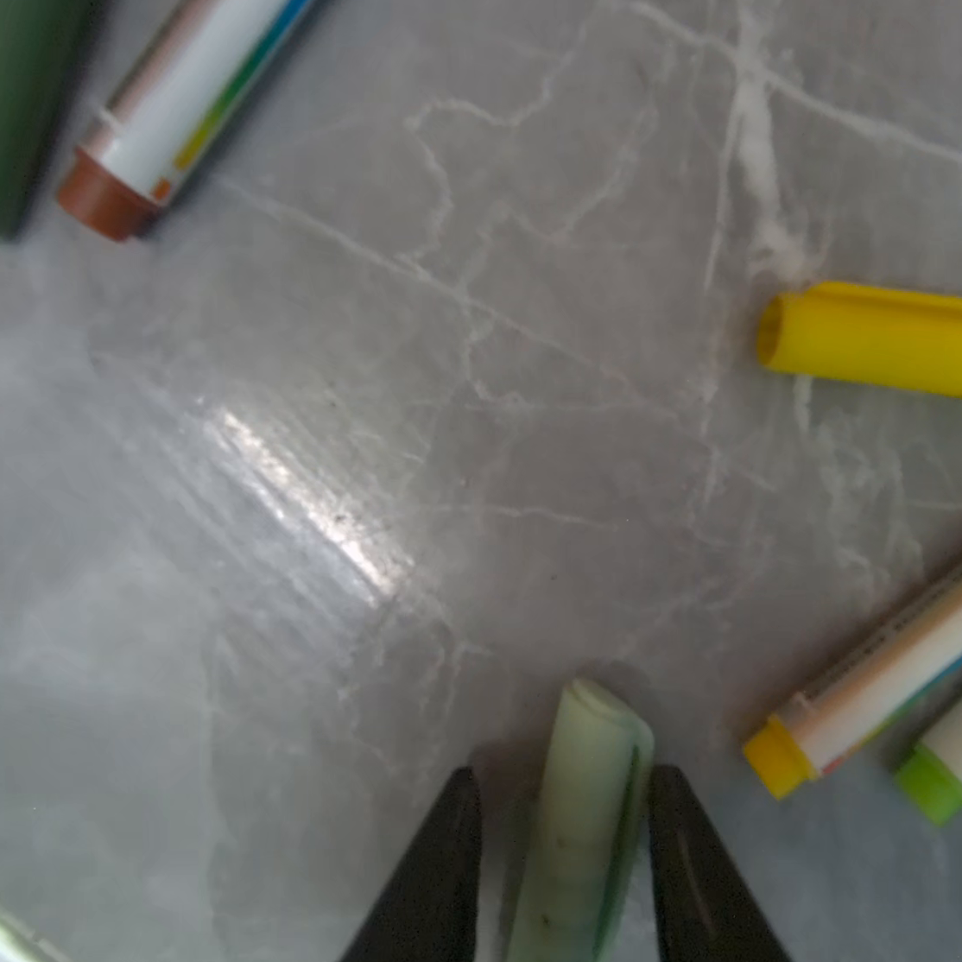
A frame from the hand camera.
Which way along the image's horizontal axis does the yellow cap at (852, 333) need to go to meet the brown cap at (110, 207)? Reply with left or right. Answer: left
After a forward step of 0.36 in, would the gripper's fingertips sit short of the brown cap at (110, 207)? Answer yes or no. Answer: Yes
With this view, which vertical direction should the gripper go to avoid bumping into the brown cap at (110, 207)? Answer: down
